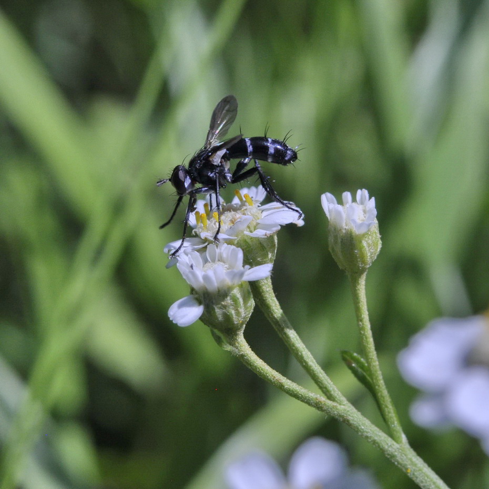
how big is the green stem located at [374, 357] lengthwise
(Unit: inches)
about 0.4 inches

Checking: how far is the flower bud located at [353, 231] from my camera right now? (Unit: inches)
about 2.7 inches

I'd like the distance from the camera to the green stem located at [374, 357]. (Unit: inches)
about 2.6 inches

I want to know how far the flower cluster located at [226, 257] is from the camera. (Unit: inches)
about 2.6 inches

